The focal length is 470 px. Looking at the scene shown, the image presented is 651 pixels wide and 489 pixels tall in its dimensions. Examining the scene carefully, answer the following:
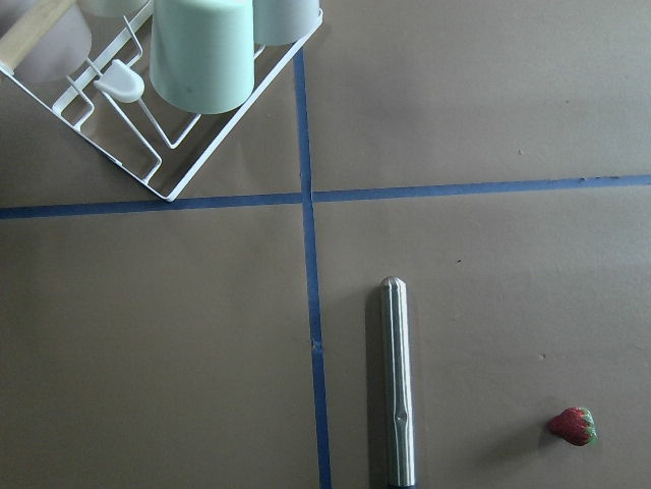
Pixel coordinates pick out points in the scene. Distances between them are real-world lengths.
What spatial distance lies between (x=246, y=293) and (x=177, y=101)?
6.71 inches

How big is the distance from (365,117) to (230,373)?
10.29 inches

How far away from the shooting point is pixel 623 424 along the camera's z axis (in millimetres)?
427

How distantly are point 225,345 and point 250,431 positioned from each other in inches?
2.98

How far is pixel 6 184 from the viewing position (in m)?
0.41

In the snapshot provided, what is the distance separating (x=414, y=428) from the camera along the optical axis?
0.41 metres

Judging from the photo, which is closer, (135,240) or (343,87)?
(135,240)

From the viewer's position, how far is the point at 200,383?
0.41 m

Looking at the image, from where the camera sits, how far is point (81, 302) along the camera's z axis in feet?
1.33

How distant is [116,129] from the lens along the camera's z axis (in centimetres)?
42.3

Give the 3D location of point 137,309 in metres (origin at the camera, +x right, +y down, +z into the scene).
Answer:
(-0.163, 0.053, 0.410)

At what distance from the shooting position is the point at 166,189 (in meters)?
0.42

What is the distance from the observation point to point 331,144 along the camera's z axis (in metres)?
0.44

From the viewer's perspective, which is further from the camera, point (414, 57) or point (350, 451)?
point (414, 57)

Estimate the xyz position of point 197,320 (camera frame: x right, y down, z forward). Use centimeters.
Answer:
(-11.2, 6.4, 41.2)

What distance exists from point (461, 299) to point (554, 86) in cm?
22.8

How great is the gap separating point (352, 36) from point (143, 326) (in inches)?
12.89

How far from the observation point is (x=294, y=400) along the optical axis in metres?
0.41

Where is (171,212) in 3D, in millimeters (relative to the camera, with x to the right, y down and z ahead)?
(-137, -31, 421)

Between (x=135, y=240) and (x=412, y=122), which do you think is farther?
(x=412, y=122)

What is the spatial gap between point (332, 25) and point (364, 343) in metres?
0.30
